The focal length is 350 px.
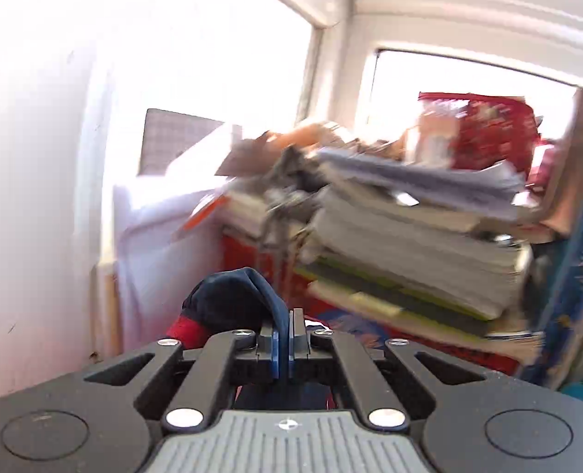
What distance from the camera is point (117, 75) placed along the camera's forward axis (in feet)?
0.913

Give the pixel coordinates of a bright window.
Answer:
(464, 84)

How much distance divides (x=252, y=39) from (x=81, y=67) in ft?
0.891

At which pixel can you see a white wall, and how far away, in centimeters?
[12,167], 20.7 centimeters

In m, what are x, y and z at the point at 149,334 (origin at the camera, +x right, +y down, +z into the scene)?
(-0.162, 0.112, 0.359)

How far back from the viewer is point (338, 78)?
604 millimetres

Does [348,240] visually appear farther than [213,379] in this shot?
Yes

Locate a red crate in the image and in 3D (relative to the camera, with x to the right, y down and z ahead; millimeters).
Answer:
[242, 254], at (-60, 23, 421)

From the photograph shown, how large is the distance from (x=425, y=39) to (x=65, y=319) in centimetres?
67.1

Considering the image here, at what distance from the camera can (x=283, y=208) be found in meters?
0.375

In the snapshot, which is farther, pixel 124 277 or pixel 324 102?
pixel 324 102

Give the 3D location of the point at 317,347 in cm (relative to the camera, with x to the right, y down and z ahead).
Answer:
(0.8, 3.5, 10.7)

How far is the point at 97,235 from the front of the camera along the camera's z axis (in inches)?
11.70

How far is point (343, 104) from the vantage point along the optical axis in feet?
1.996

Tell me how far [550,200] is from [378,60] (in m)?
0.453

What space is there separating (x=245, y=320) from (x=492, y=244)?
225 mm

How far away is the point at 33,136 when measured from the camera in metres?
0.218

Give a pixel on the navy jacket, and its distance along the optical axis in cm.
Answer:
(233, 300), 13.4 cm

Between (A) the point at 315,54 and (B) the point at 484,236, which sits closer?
(B) the point at 484,236

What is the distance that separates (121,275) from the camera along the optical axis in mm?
319

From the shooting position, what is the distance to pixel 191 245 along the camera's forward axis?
1.321 ft
